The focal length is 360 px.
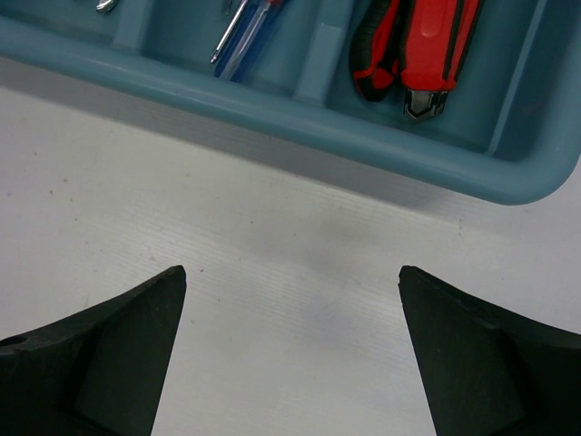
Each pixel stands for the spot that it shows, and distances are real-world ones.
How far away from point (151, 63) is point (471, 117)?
20.7 cm

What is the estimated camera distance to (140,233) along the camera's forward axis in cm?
28.1

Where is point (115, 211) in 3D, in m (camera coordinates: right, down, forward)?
(-0.142, -0.007, 0.282)

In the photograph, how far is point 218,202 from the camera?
27.5 cm

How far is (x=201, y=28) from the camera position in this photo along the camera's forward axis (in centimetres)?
26.1

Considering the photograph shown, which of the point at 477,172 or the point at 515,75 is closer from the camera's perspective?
the point at 477,172

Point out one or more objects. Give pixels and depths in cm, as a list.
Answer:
- pliers (427, 41): 21.5 cm

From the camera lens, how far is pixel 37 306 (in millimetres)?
291

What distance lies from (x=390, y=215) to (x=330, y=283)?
6.8 cm

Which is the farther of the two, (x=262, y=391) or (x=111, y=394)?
(x=262, y=391)

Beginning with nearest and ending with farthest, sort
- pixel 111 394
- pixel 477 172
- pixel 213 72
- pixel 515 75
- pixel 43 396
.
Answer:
pixel 43 396
pixel 111 394
pixel 477 172
pixel 515 75
pixel 213 72

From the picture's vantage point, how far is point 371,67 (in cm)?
22.3

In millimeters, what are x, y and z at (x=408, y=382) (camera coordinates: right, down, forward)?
(86, 124, 270)

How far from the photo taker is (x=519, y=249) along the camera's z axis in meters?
0.259

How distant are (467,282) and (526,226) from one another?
59mm

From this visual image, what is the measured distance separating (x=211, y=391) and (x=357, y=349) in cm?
12.0

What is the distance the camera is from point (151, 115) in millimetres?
276

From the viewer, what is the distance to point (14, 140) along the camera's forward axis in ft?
0.938
